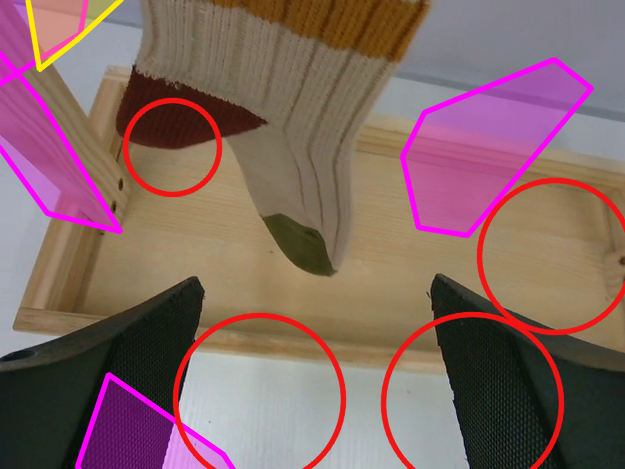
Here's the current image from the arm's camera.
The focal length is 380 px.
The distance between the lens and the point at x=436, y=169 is 42 centimeters.
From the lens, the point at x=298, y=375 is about 33 centimeters away.
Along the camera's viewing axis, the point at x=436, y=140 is 39 centimeters out.
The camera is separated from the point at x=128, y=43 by 42 centimeters.
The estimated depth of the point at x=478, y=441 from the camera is 11 centimeters.
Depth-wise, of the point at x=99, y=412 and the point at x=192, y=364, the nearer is the point at x=99, y=412.
